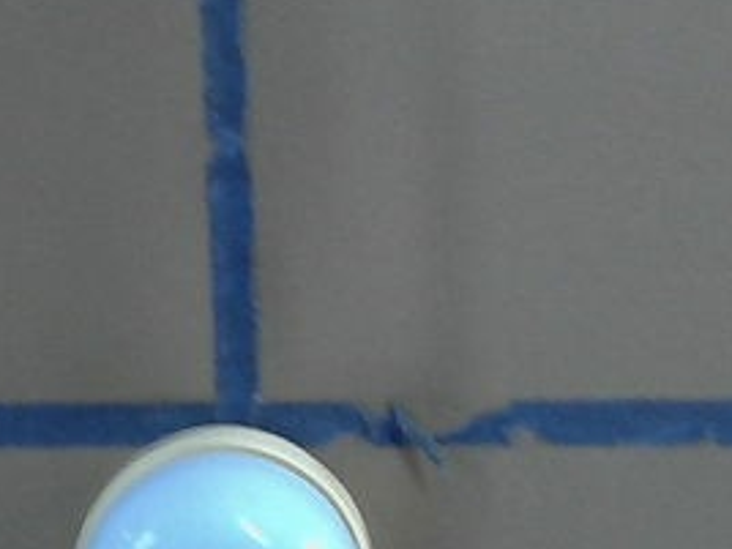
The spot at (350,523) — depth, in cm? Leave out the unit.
26.4
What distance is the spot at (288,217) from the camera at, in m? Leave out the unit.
0.275
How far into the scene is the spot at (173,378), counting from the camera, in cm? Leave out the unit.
27.6
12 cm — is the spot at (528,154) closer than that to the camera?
no
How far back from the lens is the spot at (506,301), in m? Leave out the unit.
0.278
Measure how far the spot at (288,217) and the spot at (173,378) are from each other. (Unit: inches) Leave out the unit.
1.7
